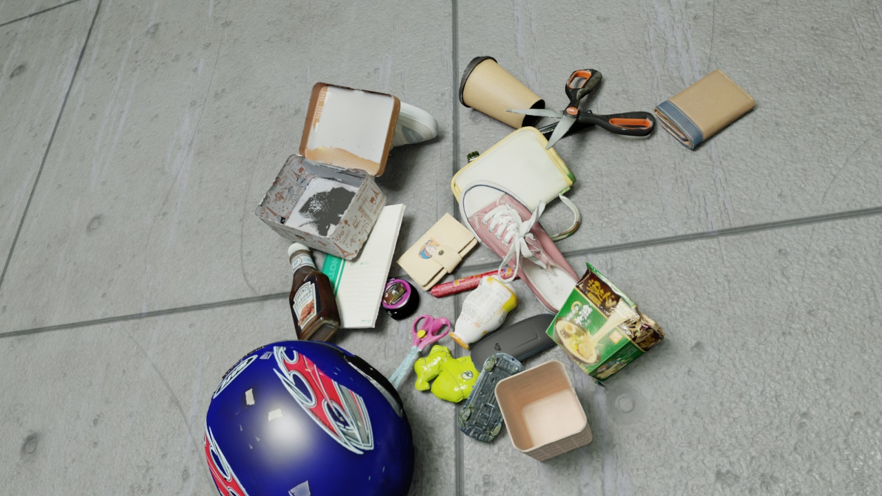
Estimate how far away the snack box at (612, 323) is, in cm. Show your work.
Edge pixels: (587, 265), (664, 337)
Actual size across the view: about 13.5 cm
Size in pixels = sqrt((664 - 587)^2 + (337 - 265)^2) = 105 px
Focal length: about 630 px
Depth = focal length * actual size / size in pixels = 630 * 13.5 / 105 = 81.0 cm
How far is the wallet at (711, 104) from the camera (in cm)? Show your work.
Edge pixels: (668, 132), (737, 84)
Actual size across the view: about 12.5 cm
Size in pixels = sqrt((737 - 668)^2 + (132 - 84)^2) = 84 px
Depth = focal length * actual size / size in pixels = 630 * 12.5 / 84 = 93.8 cm
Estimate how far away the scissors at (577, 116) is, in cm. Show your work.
Edge pixels: (507, 109), (654, 127)
Actual size across the view: about 22.8 cm
Size in pixels = sqrt((654 - 507)^2 + (127 - 109)^2) = 148 px
Depth = focal length * actual size / size in pixels = 630 * 22.8 / 148 = 97.1 cm
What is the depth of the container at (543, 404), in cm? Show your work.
Edge pixels: (526, 369), (558, 455)
Actual size across the view: about 11.3 cm
Size in pixels = sqrt((558 - 526)^2 + (455 - 369)^2) = 92 px
Depth = focal length * actual size / size in pixels = 630 * 11.3 / 92 = 77.4 cm
